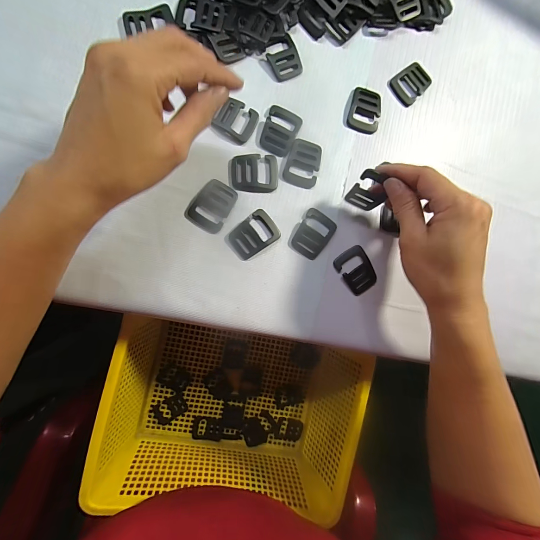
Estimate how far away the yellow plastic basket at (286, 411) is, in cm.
37.1
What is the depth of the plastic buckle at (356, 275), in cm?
27.3
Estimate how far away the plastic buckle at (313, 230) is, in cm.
26.6
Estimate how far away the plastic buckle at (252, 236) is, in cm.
25.6
